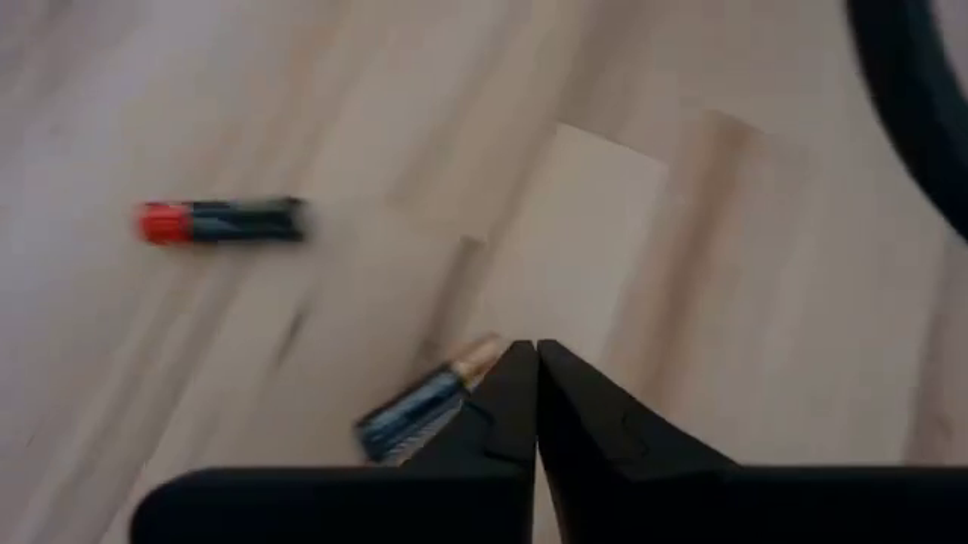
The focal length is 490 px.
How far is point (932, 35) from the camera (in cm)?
18.1
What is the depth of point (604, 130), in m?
0.171
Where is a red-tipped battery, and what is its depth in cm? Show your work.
Location: (209, 221)
Edge pixels: (138, 223), (303, 219)
Size in pixels = √((303 - 138)² + (223 - 219)²) = 165 px
True size ≈ 5.3 cm
Distance from the camera = focal length · true size / size in pixels = 490 · 5.3 / 165 = 15.7 cm
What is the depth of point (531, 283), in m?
0.157
